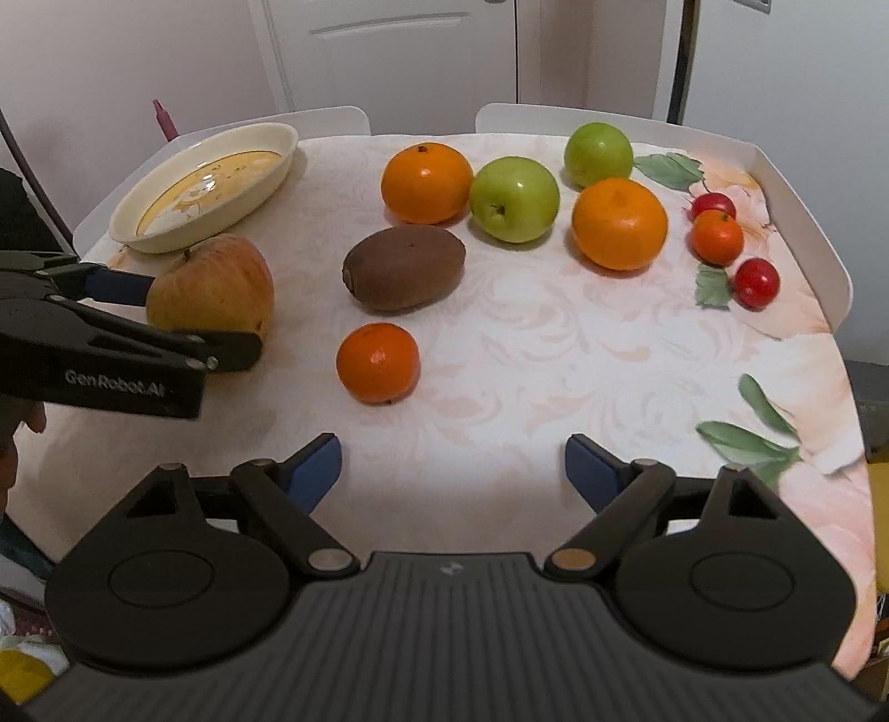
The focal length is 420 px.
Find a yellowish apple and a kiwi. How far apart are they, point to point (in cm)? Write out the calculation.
Yellowish apple: pixel (217, 286), depth ≈ 16.9 cm
Kiwi: pixel (403, 266), depth ≈ 19.9 cm
Difference across the image ≈ 8.5 cm
Depth difference = 19.9 - 16.9 = 3.0 cm
Total distance = √(difference across the image² + depth difference²) = √(8.5² + 3.0²) = 9.0 cm
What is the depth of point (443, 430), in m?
0.177
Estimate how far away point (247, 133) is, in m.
0.362
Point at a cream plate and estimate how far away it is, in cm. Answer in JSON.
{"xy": [220, 179], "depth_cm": 34.6}
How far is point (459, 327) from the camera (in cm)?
21.2
